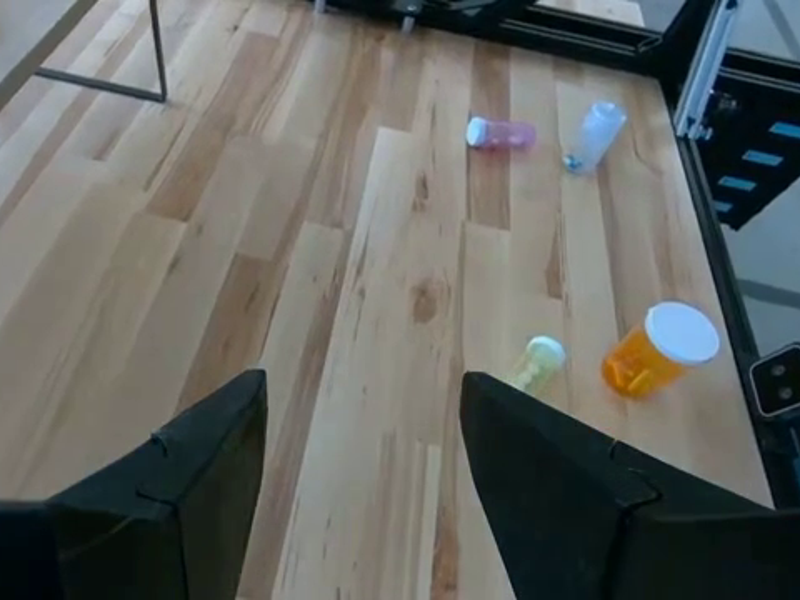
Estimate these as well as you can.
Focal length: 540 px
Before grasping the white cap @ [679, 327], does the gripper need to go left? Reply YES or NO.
NO
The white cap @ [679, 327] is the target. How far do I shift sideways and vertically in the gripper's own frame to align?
The gripper should go 21.7 centimetres to the right and 7.7 centimetres down.
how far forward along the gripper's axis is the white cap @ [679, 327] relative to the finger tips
22.4 centimetres or so.
